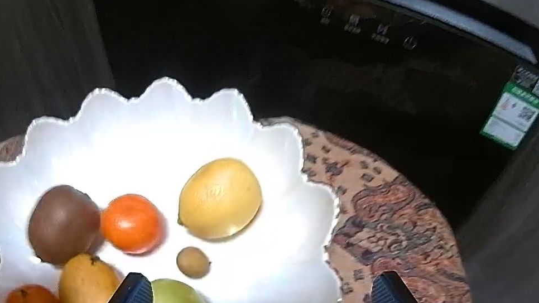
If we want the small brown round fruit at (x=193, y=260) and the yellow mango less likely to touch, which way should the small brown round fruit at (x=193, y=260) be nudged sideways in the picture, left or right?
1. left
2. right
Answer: 2
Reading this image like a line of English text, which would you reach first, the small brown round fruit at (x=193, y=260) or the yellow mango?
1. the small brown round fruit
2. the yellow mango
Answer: 2
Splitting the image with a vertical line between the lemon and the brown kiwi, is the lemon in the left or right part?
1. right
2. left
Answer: 1
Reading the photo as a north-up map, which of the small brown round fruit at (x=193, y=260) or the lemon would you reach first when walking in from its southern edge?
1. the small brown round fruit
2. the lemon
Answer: 1
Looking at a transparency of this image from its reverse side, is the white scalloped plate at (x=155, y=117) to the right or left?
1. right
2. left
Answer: 1
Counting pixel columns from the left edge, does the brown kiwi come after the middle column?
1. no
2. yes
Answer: 1
